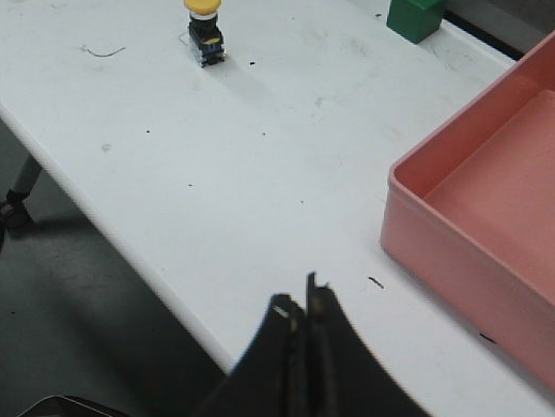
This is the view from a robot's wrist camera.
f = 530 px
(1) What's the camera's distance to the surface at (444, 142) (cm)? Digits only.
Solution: 43.8
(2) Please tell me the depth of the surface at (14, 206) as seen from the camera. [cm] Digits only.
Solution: 128.8
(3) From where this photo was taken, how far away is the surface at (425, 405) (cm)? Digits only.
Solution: 39.8
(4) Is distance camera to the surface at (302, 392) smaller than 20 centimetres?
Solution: Yep
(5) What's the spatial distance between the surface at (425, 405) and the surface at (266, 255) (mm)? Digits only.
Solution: 173
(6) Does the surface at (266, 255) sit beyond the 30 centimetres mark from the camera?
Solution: Yep
